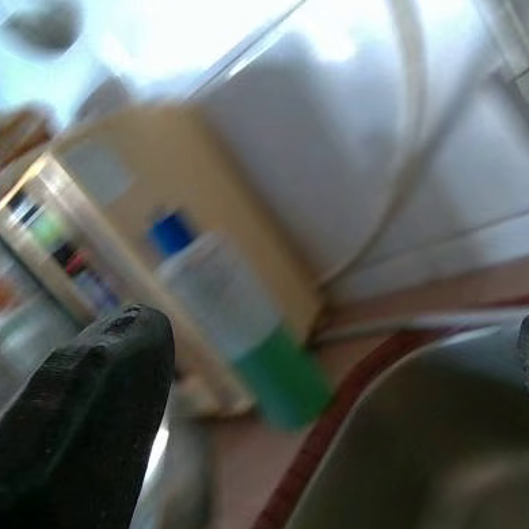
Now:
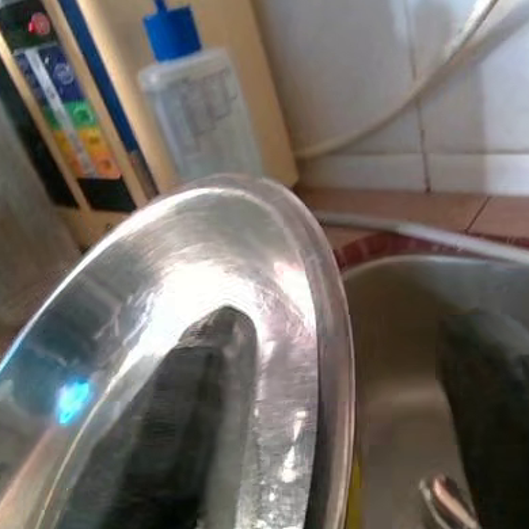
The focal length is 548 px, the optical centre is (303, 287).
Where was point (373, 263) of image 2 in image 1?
[400, 362]
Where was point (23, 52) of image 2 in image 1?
[78, 277]
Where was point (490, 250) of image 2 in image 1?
[495, 316]
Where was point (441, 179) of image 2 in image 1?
[442, 265]
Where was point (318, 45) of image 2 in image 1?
[302, 193]
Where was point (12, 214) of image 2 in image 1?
hidden
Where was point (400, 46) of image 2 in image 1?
[365, 173]
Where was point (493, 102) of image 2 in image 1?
[456, 191]
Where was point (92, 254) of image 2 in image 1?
hidden
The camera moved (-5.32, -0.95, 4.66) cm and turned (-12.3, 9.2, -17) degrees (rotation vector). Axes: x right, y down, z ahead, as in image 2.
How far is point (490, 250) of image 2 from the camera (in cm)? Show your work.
Match in image 1: (495, 316)
Lens distortion: small
Corrected for the turn = (495, 316) rotated by (12.3, -9.2, 17) degrees = (403, 241)
Parallax in x = 403 - 490 = -87 px
Pixels from centre = 403 - 303 = 100 px
Depth = (focal length · move right - pixels from centre · move ahead) / parallax = (548 · (-5.32) - 100 · 4.66) / (-87) = (-2915.36 - 466) / (-87) = -3381.36 / (-87) = 38.9 cm
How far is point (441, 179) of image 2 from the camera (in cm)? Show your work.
Match in image 1: (442, 265)
Lens distortion: small
Corrected for the turn = (442, 265) rotated by (12.3, -9.2, 17) degrees = (372, 177)
Parallax in x = 372 - 441 = -69 px
Pixels from centre = 372 - 303 = 69 px
Depth = (focal length · move right - pixels from centre · move ahead) / parallax = (548 · (-5.32) - 69 · 4.66) / (-69) = (-2915.36 - 321.54) / (-69) = -3236.9 / (-69) = 46.9 cm
